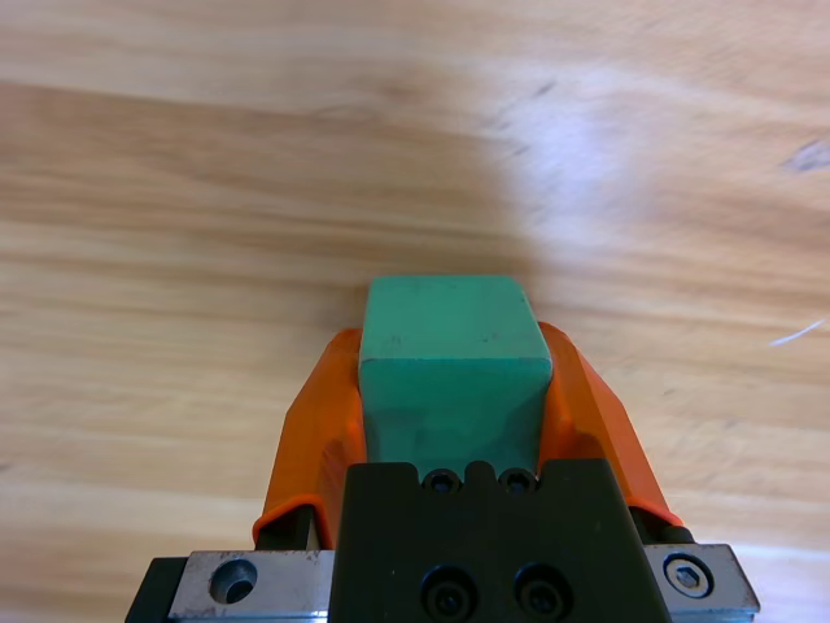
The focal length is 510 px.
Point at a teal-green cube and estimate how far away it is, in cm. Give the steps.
Pixel: (457, 369)
Edge pixels: (359, 376), (550, 376)
Span in pixels = 550 - 359 = 191 px
Physical span: about 3.9 cm
Distance = focal length * physical span / span in pixels = 510 * 3.9 / 191 = 10.4 cm
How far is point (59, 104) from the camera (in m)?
0.122
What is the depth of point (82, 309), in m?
0.151
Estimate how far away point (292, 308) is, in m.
0.149
